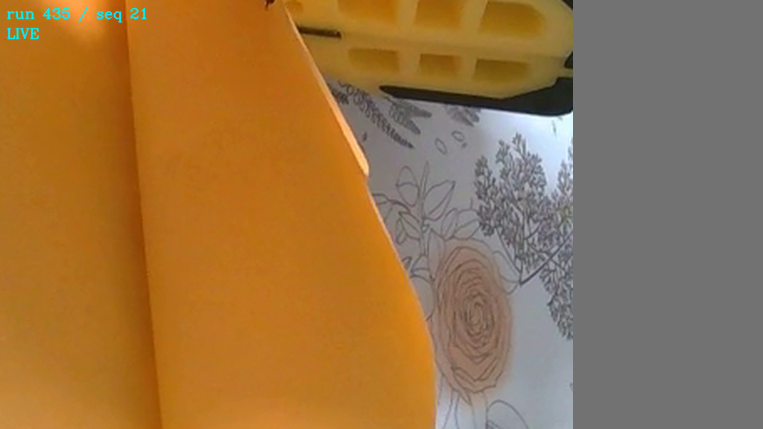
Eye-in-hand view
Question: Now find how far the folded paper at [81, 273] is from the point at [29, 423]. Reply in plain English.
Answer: The point at [29, 423] and the folded paper at [81, 273] are 2.3 cm apart.

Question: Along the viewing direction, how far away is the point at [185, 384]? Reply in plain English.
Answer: The camera is separated from the point at [185, 384] by 10.4 cm.

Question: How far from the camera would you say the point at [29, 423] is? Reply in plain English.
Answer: Seen from the camera, the point at [29, 423] lies at a depth of 9.1 cm.

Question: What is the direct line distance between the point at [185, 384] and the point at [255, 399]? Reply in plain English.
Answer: A straight line from the point at [185, 384] to the point at [255, 399] would be 1.2 cm long.

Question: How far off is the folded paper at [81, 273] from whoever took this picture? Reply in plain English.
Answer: The camera sees the folded paper at [81, 273] at a depth of 10.0 cm.

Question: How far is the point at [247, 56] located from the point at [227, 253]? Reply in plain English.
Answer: The straight-line distance between the point at [247, 56] and the point at [227, 253] is 3.2 cm.

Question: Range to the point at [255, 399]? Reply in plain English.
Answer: The point at [255, 399] is at a depth of 10.1 cm.

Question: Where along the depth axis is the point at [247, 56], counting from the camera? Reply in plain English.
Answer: From where the picture was taken, the point at [247, 56] is about 10.5 cm away.

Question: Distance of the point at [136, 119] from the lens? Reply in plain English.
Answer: The distance between the camera and the point at [136, 119] comes out to 11.0 cm.

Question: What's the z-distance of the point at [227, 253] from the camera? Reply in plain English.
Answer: The distance from the camera to the point at [227, 253] is 10.3 cm.

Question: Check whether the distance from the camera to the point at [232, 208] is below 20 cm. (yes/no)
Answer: yes

